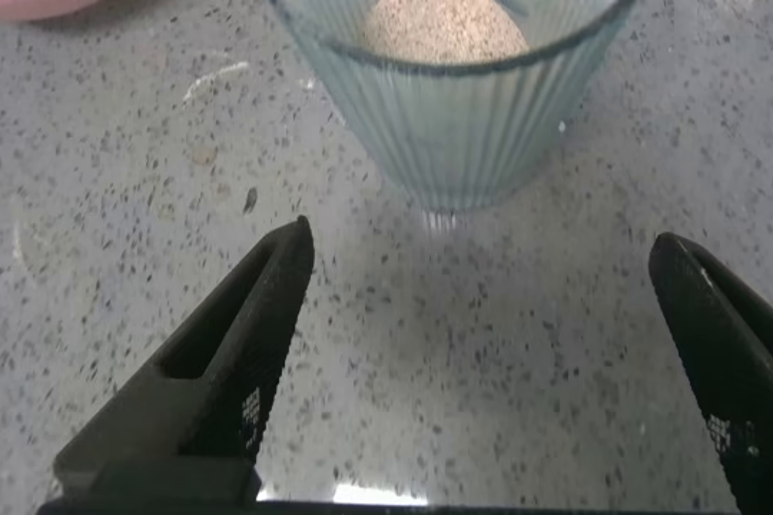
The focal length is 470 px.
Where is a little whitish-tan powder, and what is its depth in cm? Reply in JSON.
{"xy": [421, 30], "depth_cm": 20.0}
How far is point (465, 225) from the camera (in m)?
0.19
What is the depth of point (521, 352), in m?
0.18
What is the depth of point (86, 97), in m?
0.20
